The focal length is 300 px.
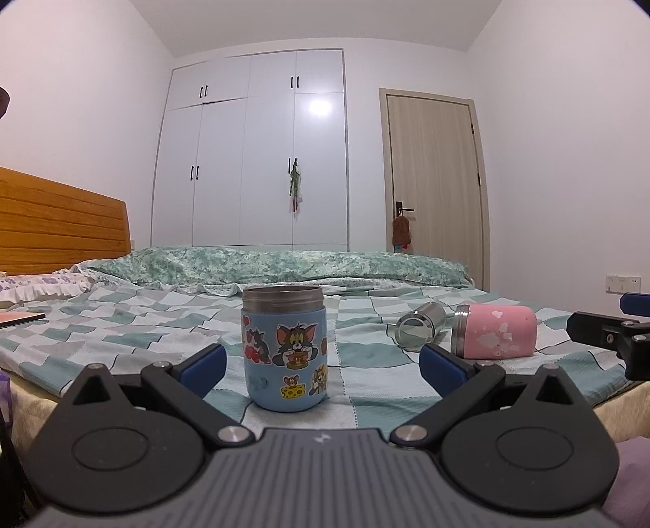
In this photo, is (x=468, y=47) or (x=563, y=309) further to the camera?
(x=468, y=47)

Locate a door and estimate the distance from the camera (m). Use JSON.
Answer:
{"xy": [435, 179], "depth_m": 2.308}

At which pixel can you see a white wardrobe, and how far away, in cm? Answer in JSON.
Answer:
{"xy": [252, 163], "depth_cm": 232.2}

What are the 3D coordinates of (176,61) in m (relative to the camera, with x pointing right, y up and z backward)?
(-1.513, 2.175, -2.295)

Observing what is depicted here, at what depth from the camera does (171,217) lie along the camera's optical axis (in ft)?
7.72

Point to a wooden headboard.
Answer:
[61,228]

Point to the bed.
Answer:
(122, 325)

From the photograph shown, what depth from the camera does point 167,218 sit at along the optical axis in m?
2.36

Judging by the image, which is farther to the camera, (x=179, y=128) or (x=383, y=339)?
(x=179, y=128)

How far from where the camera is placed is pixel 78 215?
1361 mm

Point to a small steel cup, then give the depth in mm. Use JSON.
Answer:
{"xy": [419, 331], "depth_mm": 439}

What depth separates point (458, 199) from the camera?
7.583ft

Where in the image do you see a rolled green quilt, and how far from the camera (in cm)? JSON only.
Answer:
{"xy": [276, 266], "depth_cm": 121.2}

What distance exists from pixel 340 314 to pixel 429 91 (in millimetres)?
2487

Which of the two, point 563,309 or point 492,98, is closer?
point 563,309

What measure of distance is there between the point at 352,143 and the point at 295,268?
1564mm

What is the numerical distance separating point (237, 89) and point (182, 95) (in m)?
0.57

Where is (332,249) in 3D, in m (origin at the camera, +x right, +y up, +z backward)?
(0.074, 0.179, -2.335)

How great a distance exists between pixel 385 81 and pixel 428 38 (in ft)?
2.42

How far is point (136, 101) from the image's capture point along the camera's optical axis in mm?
1876

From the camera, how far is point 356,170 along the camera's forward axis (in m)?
2.31

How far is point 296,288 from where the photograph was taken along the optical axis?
274 millimetres

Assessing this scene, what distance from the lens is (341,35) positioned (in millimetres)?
2247
